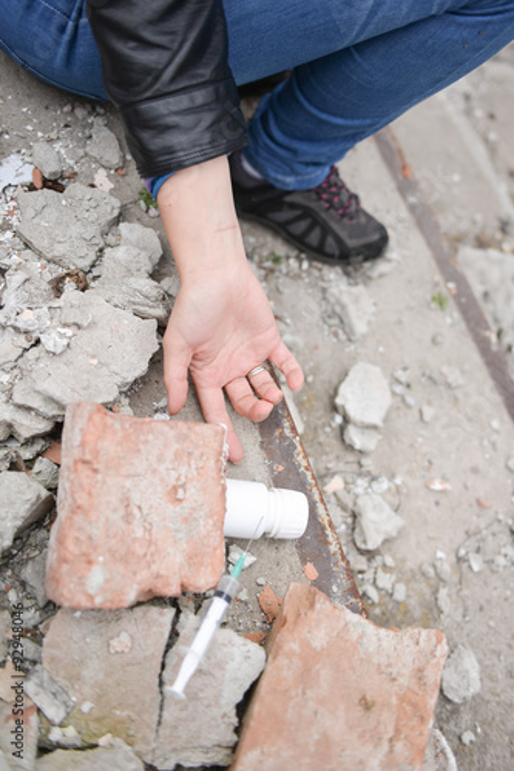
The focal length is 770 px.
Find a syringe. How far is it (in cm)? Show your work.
Pixel: (209, 625)
Edges: (175, 696), (260, 521)
Apparent size = sqrt((260 - 175)^2 + (696 - 521)^2) = 195 px
Real size: about 12.5 cm
Distance = focal length * real size / apparent size = 770 * 12.5 / 195 = 49.4 cm
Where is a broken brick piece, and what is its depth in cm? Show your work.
Pixel: (136, 509)
Edges: (104, 608), (165, 421)
Apparent size = sqrt((165 - 104)^2 + (608 - 421)^2) = 197 px
Real size: about 12.4 cm
Distance = focal length * real size / apparent size = 770 * 12.4 / 197 = 48.5 cm
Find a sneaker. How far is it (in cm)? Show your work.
Pixel: (311, 216)
Edges: (232, 182), (383, 247)
Apparent size = sqrt((383 - 232)^2 + (247 - 182)^2) = 164 px
Real size: about 17.1 cm
Distance = focal length * real size / apparent size = 770 * 17.1 / 164 = 80.3 cm
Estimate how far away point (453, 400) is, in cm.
80.3
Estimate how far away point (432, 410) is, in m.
0.785
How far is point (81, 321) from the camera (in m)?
0.555
